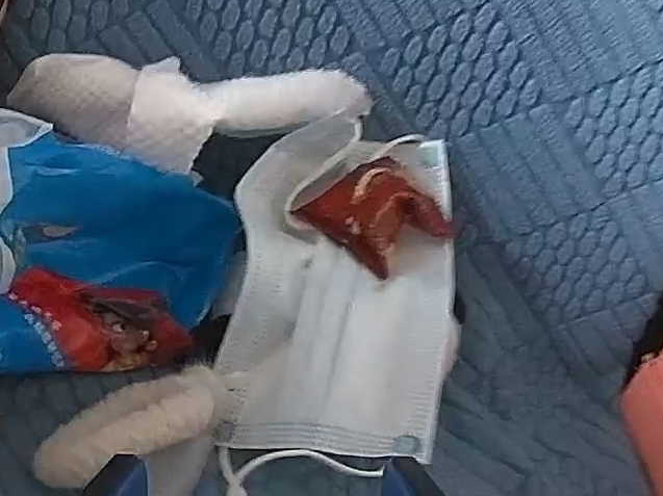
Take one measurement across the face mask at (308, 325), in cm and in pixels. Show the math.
Actual size ≈ 8.7 cm
Edge pixels: (229, 325), (454, 325)
Apparent size = 454 − 229 = 225 px
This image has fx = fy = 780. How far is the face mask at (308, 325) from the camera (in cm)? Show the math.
Distance from the camera = focal length × actual size / apparent size = 780 × 8.7 / 225 = 30.2 cm
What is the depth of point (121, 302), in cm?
29.1
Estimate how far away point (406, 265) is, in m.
0.324
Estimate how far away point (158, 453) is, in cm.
25.5
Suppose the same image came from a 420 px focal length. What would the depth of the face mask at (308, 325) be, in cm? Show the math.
Distance from the camera = focal length × actual size / apparent size = 420 × 8.7 / 225 = 16.2 cm
